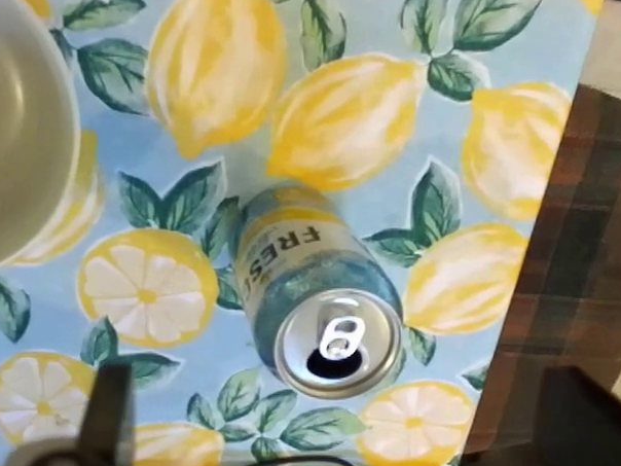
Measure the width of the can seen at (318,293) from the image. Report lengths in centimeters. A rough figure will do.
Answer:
6
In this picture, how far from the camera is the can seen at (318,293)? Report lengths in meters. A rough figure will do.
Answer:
0.30
